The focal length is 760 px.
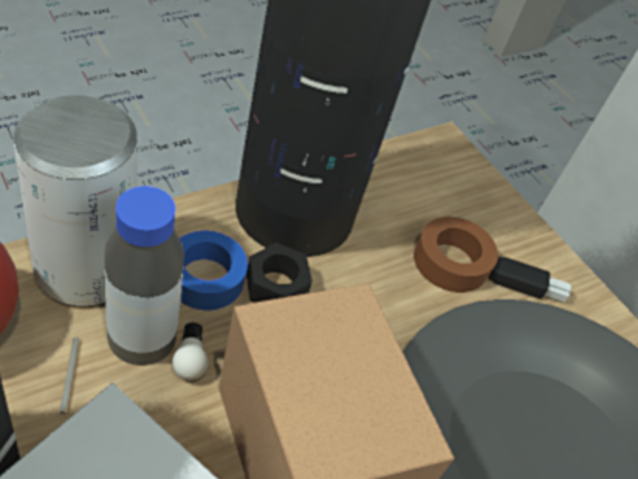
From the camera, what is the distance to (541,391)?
1.618ft

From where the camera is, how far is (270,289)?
0.482 m

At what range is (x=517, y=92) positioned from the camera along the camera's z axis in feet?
7.153

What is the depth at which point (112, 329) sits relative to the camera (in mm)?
433

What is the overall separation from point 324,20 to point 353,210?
15.9 cm

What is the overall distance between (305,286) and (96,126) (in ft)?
0.554

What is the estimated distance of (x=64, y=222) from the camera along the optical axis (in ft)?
1.329

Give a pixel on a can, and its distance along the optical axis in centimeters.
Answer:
(73, 189), 38.6 centimeters

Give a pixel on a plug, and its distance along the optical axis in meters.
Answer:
[528, 279], 0.540 meters

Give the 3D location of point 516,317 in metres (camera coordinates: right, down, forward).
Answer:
(0.126, 0.050, 0.509)

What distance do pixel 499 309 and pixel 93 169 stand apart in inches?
10.81

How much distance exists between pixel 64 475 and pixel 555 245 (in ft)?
1.288

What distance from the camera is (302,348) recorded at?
0.379 m

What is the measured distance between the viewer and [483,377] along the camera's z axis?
0.491m

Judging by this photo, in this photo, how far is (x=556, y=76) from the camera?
2.263m

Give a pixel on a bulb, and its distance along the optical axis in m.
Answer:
(191, 354), 0.439 m

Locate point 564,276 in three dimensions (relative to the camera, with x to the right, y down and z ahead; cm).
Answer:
(17.3, 2.7, 56.7)
